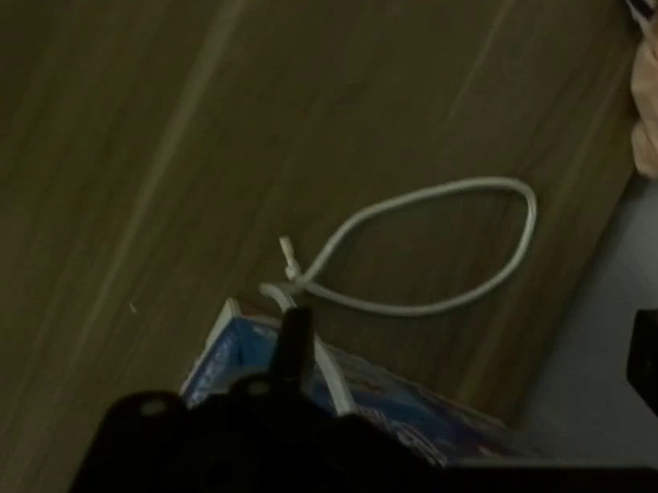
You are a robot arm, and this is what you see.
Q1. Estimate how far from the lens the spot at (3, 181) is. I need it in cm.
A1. The camera sees the spot at (3, 181) at a depth of 35.7 cm.

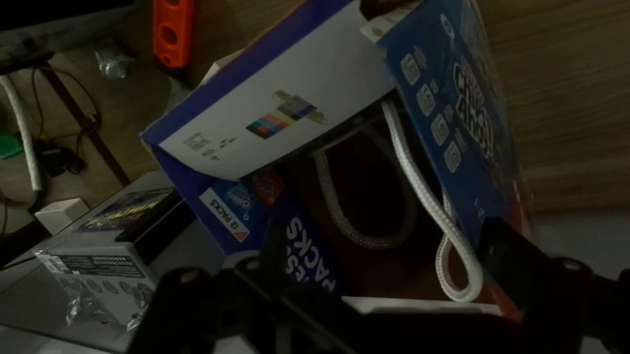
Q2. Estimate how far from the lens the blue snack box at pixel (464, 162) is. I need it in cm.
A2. The camera sees the blue snack box at pixel (464, 162) at a depth of 16.7 cm.

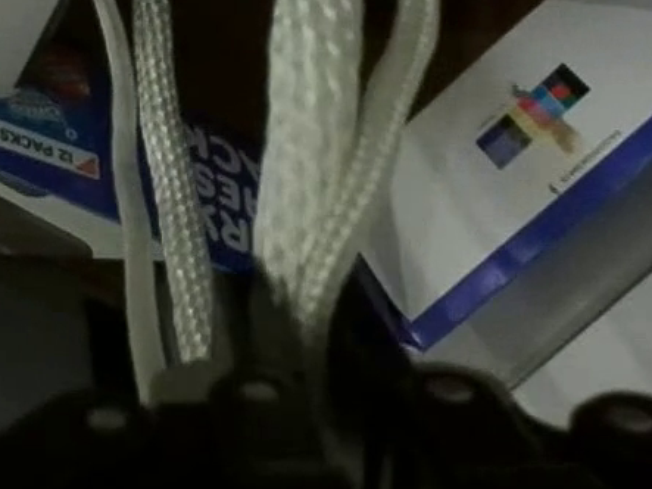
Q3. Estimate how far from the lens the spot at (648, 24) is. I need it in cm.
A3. The camera sees the spot at (648, 24) at a depth of 39.1 cm.

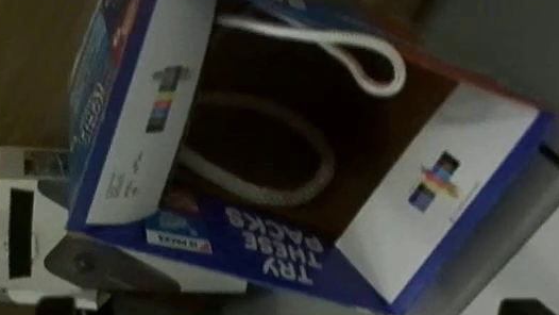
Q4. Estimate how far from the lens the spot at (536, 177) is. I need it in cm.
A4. The camera sees the spot at (536, 177) at a depth of 55.7 cm.

